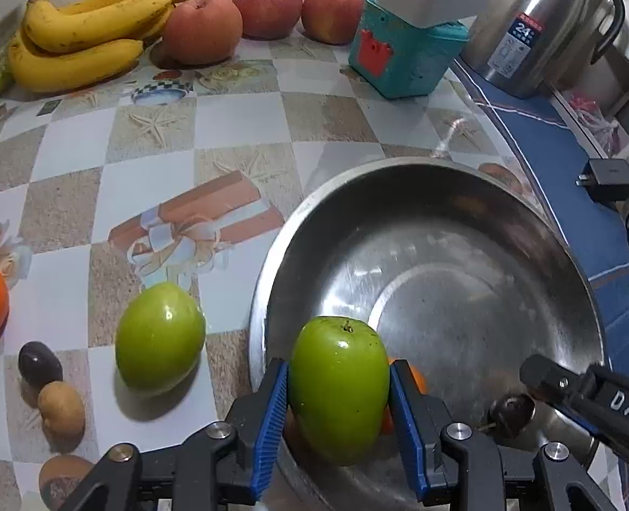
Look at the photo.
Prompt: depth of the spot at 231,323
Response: The depth is 16.3 centimetres.

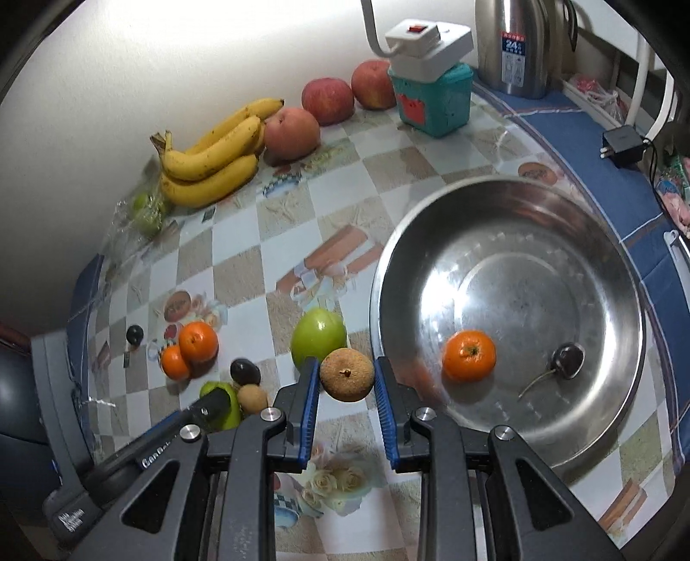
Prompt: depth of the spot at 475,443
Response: The depth is 6.5 centimetres.

